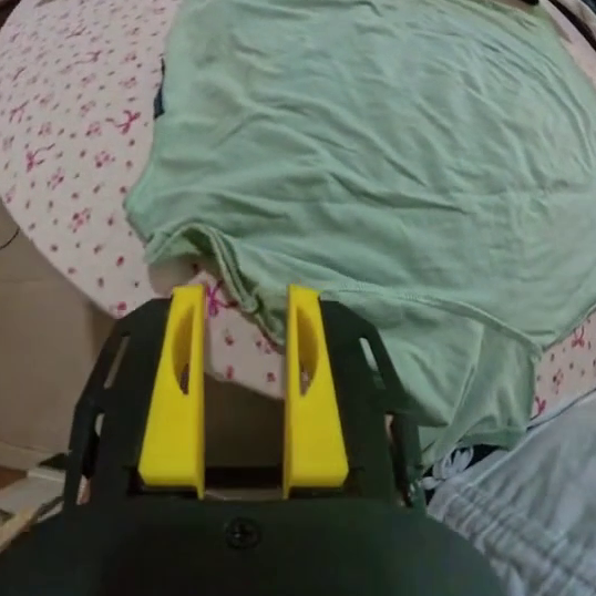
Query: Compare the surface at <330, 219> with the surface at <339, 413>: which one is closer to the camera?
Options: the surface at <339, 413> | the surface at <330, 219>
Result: the surface at <339, 413>
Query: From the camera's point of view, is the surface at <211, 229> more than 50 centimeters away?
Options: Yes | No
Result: No
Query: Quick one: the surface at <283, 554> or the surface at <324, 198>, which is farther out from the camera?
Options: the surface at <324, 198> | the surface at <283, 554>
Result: the surface at <324, 198>
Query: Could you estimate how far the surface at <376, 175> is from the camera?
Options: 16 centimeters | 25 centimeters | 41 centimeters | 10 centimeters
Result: 25 centimeters
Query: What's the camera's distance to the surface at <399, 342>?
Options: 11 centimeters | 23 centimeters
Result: 23 centimeters
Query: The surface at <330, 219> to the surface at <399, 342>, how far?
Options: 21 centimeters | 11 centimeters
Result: 11 centimeters
